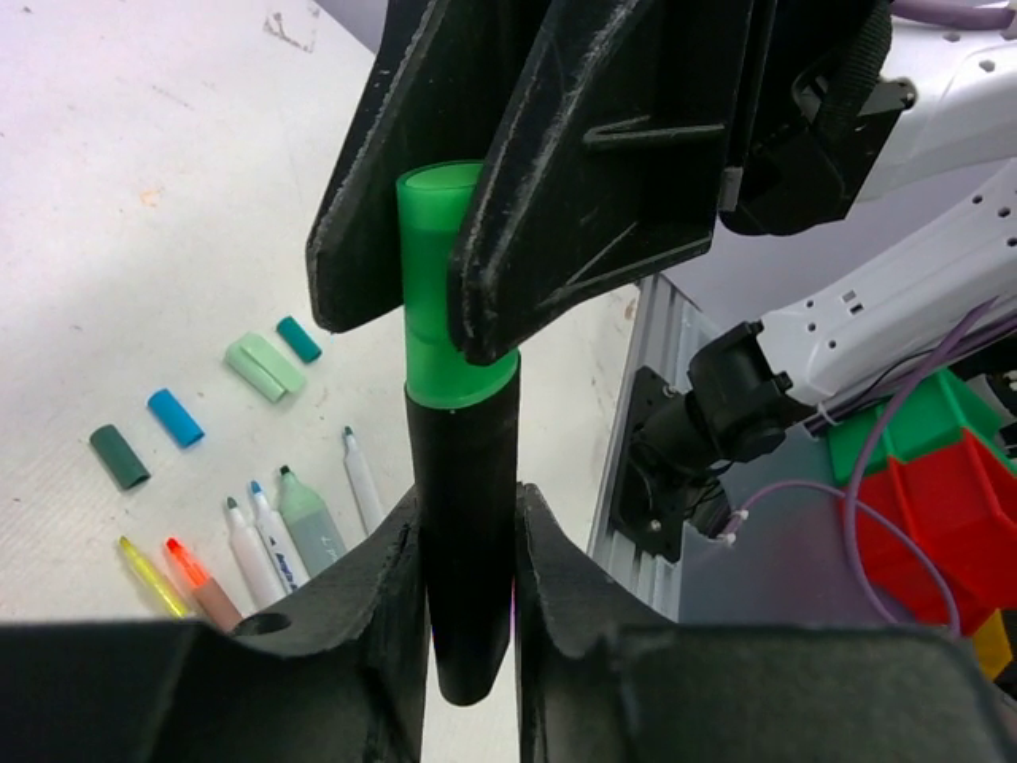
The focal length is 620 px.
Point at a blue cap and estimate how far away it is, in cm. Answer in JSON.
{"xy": [167, 409], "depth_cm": 31.1}
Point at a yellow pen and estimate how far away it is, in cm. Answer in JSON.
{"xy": [143, 568], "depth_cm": 26.9}
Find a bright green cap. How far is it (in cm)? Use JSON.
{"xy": [436, 191], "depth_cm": 7.7}
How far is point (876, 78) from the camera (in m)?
0.208
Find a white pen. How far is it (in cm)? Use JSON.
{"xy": [288, 563], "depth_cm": 31.2}
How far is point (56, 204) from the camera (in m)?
0.338
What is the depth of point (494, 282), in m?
0.073
